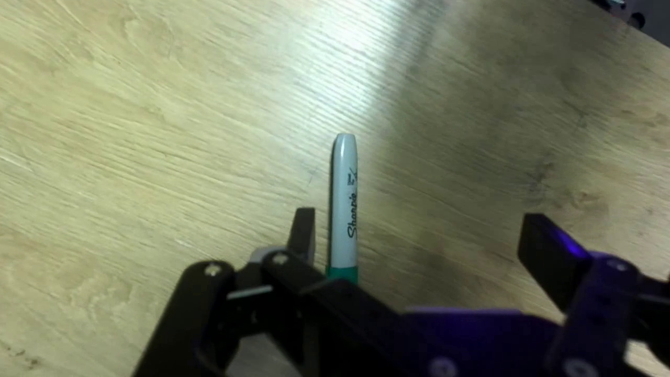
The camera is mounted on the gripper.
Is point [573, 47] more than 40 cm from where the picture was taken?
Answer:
No
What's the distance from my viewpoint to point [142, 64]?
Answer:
Estimated at 25.4 cm.
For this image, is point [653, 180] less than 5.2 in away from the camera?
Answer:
No
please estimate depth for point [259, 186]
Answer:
26.3 cm or so.
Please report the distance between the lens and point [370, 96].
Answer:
It's about 26.7 cm away.
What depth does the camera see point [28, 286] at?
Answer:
It's roughly 25.4 cm from the lens.
